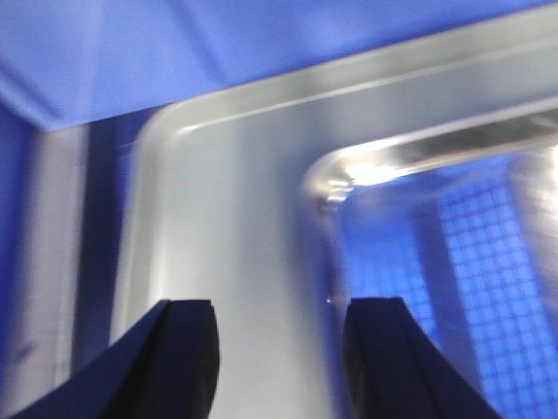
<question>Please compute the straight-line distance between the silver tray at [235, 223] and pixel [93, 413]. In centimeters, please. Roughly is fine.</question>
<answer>Around 21cm</answer>
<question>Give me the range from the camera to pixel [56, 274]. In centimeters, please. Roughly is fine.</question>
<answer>Around 27cm</answer>
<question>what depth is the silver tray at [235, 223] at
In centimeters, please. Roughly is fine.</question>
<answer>Around 27cm</answer>
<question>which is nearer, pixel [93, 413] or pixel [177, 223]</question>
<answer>Pixel [93, 413]</answer>
